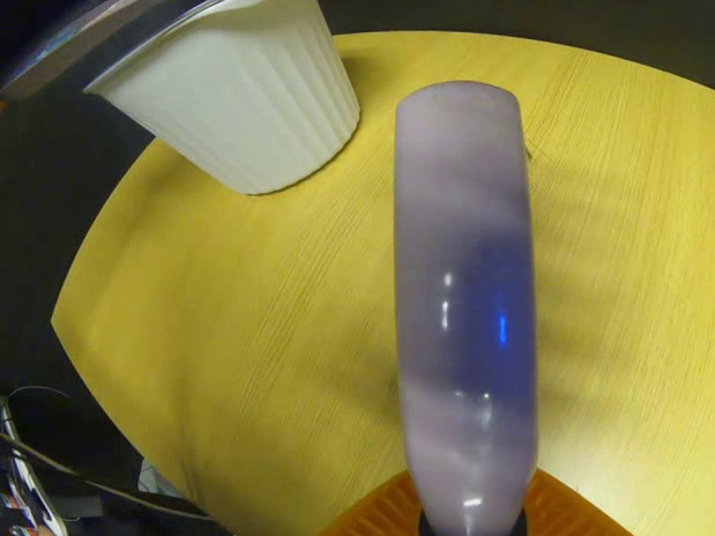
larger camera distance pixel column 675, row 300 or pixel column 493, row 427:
pixel column 675, row 300
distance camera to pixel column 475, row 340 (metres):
0.09
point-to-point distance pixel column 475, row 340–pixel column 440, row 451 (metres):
0.04
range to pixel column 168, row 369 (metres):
0.32
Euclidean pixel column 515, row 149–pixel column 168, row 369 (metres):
0.35
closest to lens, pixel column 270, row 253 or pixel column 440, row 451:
pixel column 440, row 451
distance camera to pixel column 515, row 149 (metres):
0.10
